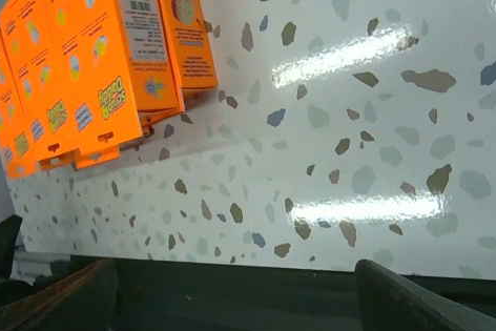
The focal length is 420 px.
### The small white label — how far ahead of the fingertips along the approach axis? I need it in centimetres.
22.7 centimeters

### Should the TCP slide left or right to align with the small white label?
Left

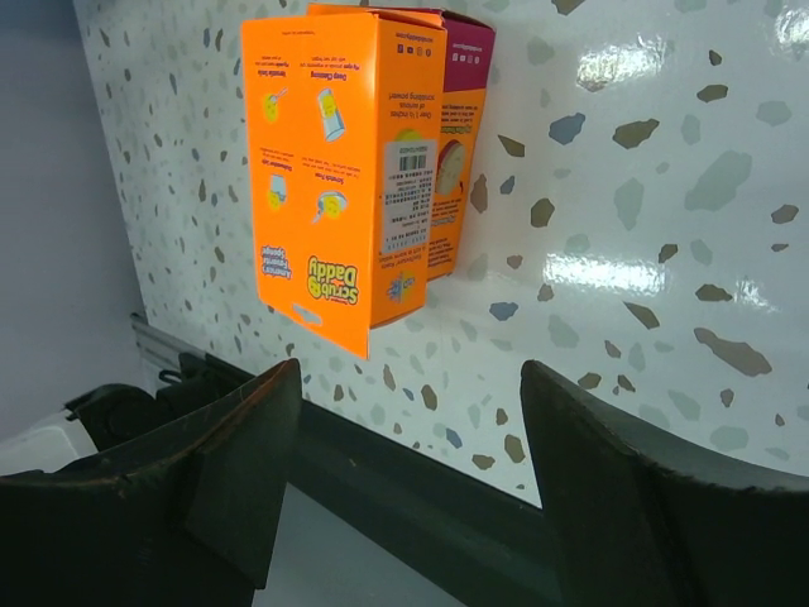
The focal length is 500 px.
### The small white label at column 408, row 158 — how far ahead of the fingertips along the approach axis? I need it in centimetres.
11.2 centimeters

